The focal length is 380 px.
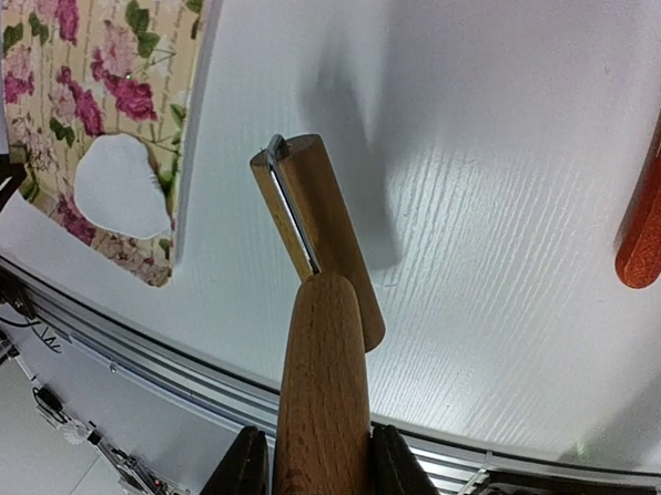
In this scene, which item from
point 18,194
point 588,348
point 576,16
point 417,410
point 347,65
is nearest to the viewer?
point 576,16

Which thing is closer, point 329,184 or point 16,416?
point 329,184

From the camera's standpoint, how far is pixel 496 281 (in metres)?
0.19

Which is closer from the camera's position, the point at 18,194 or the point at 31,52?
the point at 31,52

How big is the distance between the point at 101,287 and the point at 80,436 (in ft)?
2.19

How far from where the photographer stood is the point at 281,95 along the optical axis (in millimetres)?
179

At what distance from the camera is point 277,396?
318mm

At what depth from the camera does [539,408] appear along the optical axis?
23.1 centimetres

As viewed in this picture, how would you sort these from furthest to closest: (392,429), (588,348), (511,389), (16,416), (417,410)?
(16,416) > (417,410) > (511,389) > (588,348) > (392,429)

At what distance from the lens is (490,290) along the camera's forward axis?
0.648ft

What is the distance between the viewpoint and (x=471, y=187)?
0.566ft

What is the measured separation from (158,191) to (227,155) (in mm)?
58

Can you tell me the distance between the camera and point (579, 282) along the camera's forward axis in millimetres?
176

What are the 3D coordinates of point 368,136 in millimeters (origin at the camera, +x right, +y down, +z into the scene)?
(18, -53, 177)

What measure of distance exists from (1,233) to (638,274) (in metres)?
0.65

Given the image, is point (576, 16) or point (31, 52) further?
point (31, 52)

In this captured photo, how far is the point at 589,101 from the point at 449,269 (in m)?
0.11

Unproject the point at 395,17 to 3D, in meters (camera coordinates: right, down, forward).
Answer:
(0.028, -0.099, 0.143)

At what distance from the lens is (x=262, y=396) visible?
0.32m

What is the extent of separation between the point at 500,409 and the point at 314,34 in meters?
0.27

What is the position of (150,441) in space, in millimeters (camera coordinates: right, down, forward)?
(-305, 330, 543)

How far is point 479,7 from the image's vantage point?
0.421 feet

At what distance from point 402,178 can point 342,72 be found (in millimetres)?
59
